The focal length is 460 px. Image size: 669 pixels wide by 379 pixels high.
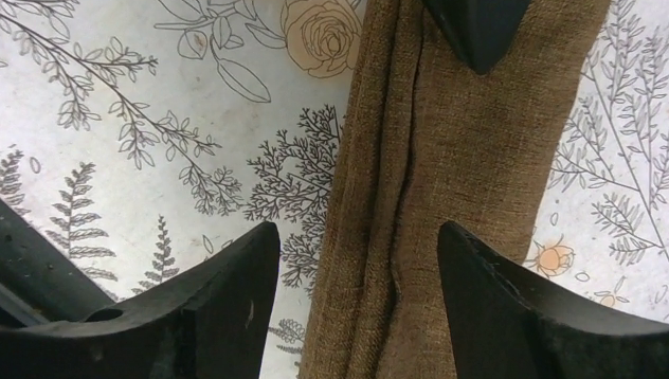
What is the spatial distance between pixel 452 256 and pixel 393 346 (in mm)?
54

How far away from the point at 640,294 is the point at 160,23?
0.25m

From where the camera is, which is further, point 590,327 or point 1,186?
point 1,186

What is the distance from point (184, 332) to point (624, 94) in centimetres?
18.9

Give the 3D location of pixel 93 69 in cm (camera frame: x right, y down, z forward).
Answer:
(-7.3, -3.7, 14.1)

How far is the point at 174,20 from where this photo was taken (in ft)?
0.46

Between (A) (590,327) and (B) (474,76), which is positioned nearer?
(A) (590,327)

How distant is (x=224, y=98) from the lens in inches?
5.98

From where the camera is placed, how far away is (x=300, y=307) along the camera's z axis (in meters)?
0.19

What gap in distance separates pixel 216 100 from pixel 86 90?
0.126 feet

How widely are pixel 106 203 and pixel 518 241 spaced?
0.15 meters

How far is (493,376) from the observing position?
0.294ft

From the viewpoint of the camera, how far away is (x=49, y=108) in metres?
0.14

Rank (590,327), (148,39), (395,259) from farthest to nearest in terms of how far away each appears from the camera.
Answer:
1. (395,259)
2. (148,39)
3. (590,327)

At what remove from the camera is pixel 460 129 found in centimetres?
15.4

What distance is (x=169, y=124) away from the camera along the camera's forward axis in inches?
5.96

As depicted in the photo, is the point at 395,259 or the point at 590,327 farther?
the point at 395,259

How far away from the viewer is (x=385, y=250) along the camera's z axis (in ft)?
0.54

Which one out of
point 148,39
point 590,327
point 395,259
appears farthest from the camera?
point 395,259

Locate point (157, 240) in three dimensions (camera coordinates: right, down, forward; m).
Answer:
(-0.062, 0.018, 0.165)

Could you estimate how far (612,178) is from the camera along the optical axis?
0.640 feet

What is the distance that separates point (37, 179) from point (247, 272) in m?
0.09

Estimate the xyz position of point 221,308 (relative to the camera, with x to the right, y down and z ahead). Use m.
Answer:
(-0.023, 0.024, 0.095)
